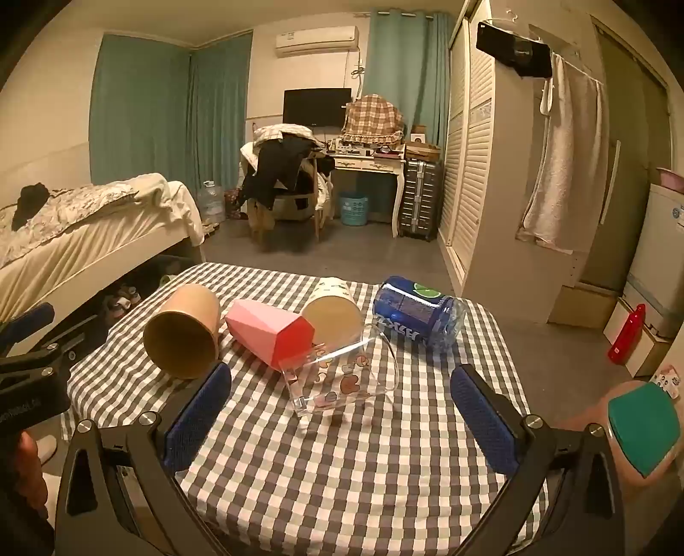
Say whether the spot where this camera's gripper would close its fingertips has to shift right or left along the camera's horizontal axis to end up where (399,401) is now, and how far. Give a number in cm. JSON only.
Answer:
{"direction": "right", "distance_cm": 5.8}

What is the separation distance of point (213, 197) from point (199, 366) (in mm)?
2685

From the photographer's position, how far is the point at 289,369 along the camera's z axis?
0.221m

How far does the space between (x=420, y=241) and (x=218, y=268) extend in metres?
2.074

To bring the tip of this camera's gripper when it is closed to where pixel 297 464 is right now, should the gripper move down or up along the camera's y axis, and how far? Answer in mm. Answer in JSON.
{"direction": "down", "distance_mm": 111}

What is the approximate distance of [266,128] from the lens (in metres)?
1.462

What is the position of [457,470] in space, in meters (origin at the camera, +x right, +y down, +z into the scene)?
(0.101, 0.160, 0.173)

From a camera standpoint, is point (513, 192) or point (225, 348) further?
point (513, 192)

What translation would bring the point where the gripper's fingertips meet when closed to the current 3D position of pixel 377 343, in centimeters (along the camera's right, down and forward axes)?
(4.3, 3.4, 19.8)

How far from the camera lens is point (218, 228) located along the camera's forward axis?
2407 millimetres

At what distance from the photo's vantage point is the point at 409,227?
7.531 ft

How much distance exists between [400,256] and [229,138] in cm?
259.6

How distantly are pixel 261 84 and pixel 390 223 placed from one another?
223.6 cm

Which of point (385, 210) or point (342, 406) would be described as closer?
point (342, 406)

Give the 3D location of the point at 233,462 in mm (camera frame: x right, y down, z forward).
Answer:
(-92, 148, 173)

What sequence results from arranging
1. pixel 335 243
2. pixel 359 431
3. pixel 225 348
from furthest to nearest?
1. pixel 335 243
2. pixel 225 348
3. pixel 359 431

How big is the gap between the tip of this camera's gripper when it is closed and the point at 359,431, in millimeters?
130

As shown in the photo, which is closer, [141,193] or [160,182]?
[141,193]

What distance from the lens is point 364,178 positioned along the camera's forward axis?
2520 millimetres

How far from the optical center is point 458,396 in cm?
9.6

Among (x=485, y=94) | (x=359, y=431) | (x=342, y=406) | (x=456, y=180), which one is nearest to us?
(x=359, y=431)

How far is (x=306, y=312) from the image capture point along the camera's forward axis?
0.296 metres

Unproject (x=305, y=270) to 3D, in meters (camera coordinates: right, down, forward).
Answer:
(-0.237, -0.107, 1.676)

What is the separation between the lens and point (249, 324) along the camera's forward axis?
265 mm

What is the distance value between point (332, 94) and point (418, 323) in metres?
2.766

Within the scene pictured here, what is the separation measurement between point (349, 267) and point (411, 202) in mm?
928

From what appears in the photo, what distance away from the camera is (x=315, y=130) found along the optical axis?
95.40 inches
